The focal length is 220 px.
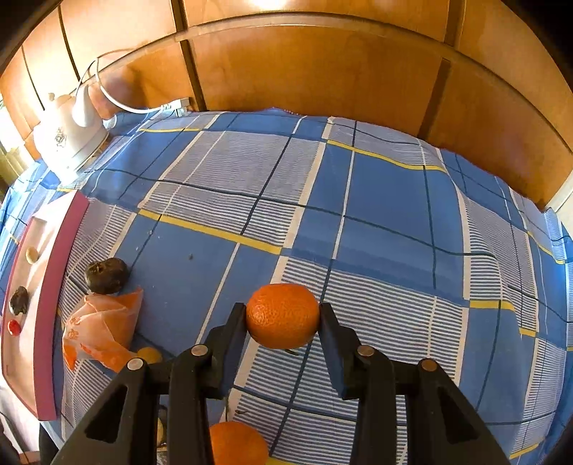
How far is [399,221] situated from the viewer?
184 mm

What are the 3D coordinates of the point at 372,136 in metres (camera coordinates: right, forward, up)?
(0.122, 0.249, 0.152)

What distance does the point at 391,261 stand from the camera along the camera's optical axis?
0.167 m

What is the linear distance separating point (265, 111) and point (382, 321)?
0.324 metres

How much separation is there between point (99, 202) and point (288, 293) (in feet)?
0.922

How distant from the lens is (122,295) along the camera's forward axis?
0.147 m

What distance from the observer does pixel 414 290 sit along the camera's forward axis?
15.3cm

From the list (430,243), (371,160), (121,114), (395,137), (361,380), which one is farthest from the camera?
(121,114)

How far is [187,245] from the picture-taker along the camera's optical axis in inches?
7.20

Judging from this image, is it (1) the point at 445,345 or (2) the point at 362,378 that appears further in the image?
(1) the point at 445,345

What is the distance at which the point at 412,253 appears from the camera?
0.169 m

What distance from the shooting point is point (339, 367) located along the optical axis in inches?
2.85

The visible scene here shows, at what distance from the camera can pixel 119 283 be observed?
0.151 metres

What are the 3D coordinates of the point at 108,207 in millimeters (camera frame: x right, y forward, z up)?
(-217, 209, 53)

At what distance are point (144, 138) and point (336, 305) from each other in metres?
0.373

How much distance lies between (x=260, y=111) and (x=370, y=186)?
21.9 centimetres

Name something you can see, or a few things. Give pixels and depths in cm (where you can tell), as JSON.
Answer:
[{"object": "dark fruit", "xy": [106, 274], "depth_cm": 14.2}, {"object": "pink-rimmed tray", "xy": [54, 285]}, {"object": "blue checked cloth", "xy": [375, 221], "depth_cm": 18.5}, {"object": "orange plastic bag", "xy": [100, 331], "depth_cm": 10.0}]

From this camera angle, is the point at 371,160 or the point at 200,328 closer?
the point at 200,328
